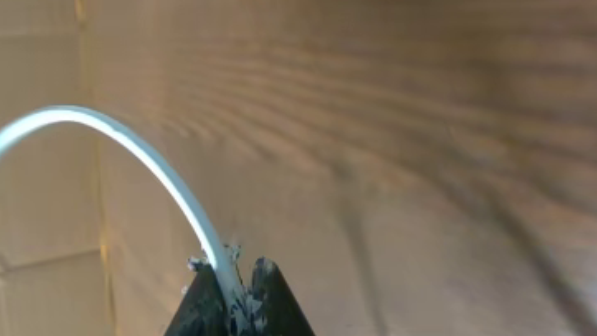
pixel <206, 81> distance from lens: 17.3 in.
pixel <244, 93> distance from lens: 15.2 in.
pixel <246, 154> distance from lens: 15.8 in.
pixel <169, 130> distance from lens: 21.4 in.
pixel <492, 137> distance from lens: 8.6 in.
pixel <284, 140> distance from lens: 13.8 in.
